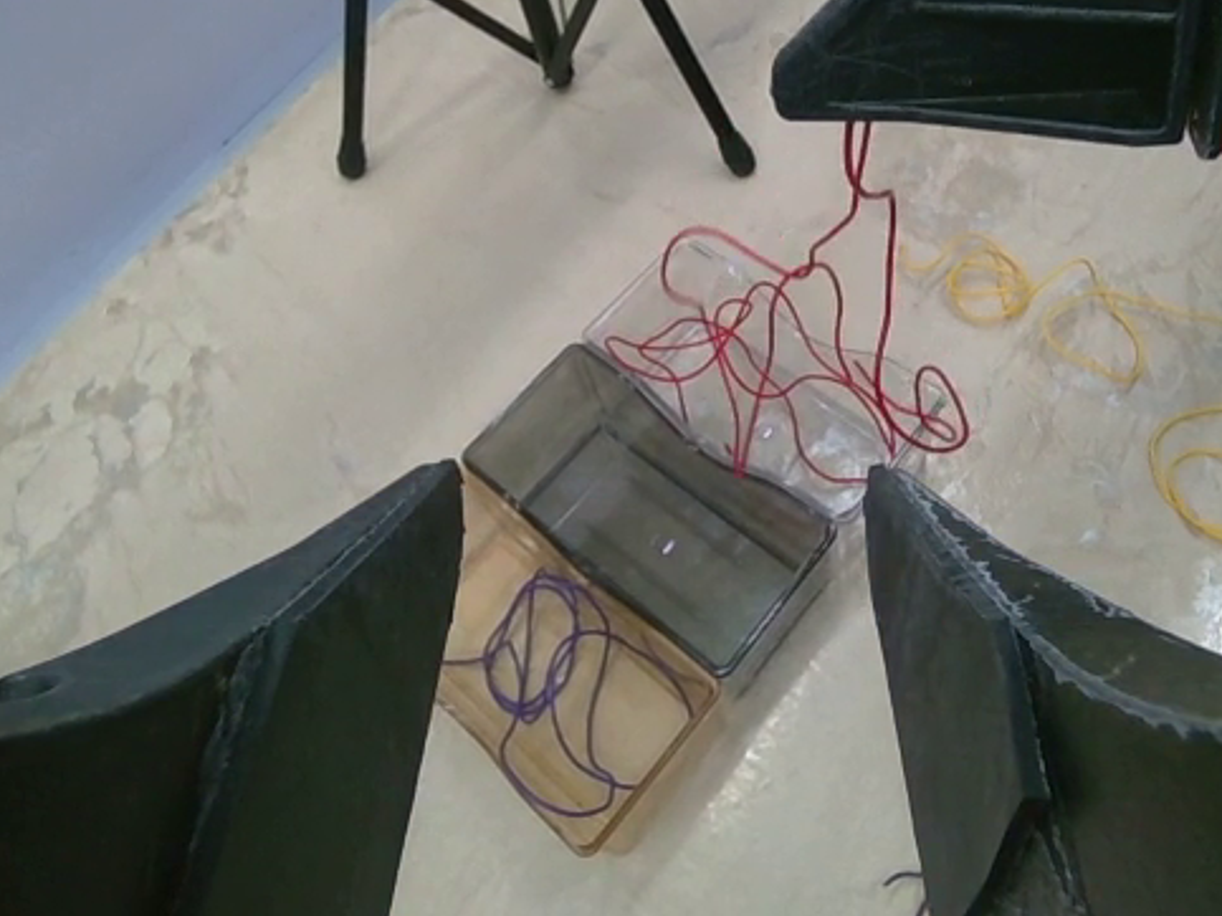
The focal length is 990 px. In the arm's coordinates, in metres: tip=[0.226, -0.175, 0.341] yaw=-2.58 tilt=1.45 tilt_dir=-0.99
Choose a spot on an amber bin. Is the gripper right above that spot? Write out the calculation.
Amber bin: at (633, 745)
Going straight down, the gripper lands at: (797, 820)
Offset right in the picture ~ -0.072 m
Offset up in the picture ~ 0.031 m
Picture right, in the arm's axes = (cos(yaw), sin(yaw)) = (cos(-2.58), sin(-2.58)) = (-0.846, -0.533)
Picture up, in the arm's axes = (-sin(yaw), cos(yaw)) = (0.533, -0.846)
Move = offset right * picture right + offset up * picture up = -0.072 * (-0.846, -0.533) + 0.031 * (0.533, -0.846) = (0.077, 0.012) m
New position = tip + move = (0.226, -0.175) + (0.077, 0.012) = (0.303, -0.163) m
Distance to move = sqrt(0.077**2 + 0.012**2) = 0.078 m
Lined up (within 0.02 m)? 0.078 >= 0.02, so no
